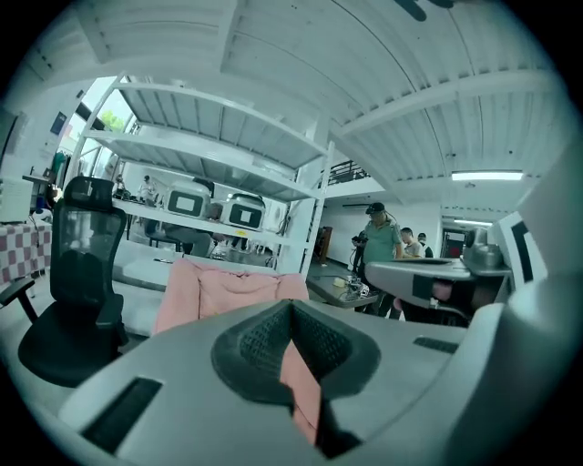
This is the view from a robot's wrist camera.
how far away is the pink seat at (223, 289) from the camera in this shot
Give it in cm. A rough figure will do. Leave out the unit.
53
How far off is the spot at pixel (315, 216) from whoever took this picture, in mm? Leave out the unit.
1139
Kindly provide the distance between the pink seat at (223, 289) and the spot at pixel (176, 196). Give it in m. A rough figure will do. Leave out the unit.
0.72
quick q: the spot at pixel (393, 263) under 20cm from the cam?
Yes
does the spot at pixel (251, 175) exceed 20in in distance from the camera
Yes
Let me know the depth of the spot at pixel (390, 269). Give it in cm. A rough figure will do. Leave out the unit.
10
